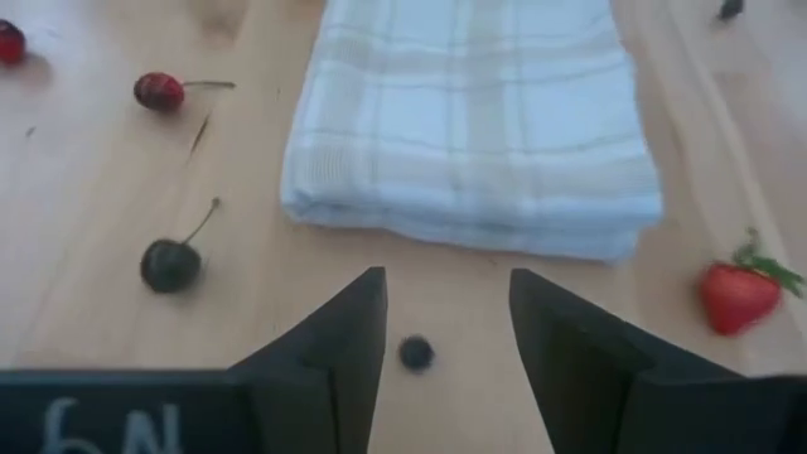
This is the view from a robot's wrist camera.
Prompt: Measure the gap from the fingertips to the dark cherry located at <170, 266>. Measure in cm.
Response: about 12.8 cm

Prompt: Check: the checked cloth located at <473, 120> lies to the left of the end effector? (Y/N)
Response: N

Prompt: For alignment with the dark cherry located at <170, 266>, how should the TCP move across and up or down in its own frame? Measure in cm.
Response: left: 11.0 cm / down: 2.2 cm

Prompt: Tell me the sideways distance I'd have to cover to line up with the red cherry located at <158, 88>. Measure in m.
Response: left: 0.142 m

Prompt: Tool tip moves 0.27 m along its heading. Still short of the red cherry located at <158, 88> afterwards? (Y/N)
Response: N

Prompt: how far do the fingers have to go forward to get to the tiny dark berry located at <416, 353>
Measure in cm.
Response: about 5.4 cm

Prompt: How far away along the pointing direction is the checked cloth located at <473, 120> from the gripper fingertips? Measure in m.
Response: about 0.109 m

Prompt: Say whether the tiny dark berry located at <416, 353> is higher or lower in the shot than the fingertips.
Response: lower

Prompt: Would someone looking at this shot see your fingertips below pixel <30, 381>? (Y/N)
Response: N

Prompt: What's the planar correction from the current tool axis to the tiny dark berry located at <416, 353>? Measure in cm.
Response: left: 0.5 cm / down: 6.0 cm

